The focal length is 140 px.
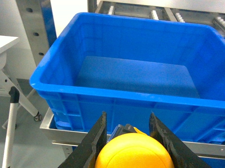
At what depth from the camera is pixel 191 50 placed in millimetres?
494

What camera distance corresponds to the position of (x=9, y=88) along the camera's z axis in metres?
0.861

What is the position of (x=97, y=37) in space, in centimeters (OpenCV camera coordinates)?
(-6.1, -17.5, 47.9)

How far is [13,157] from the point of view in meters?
0.983

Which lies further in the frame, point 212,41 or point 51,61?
point 212,41

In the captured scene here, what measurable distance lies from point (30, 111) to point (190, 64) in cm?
111.6

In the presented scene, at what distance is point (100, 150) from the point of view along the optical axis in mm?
73

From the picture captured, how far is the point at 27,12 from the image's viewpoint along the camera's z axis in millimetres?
293

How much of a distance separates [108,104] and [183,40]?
0.381 metres

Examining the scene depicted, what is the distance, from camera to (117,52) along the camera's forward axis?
0.521m

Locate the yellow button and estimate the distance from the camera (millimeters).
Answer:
(134, 152), 67 millimeters

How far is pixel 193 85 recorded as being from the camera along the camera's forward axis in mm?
487

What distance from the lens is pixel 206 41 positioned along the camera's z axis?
44.2 cm

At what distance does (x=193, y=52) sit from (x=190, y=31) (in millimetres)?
83

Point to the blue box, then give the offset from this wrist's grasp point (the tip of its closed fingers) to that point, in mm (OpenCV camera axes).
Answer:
(116, 93), offset (-8, -15, 120)

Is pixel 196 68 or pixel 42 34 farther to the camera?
pixel 196 68

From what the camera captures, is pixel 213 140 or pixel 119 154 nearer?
pixel 119 154

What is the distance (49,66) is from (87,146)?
24.0cm

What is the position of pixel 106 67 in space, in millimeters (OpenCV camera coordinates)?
(-31, -74, 507)
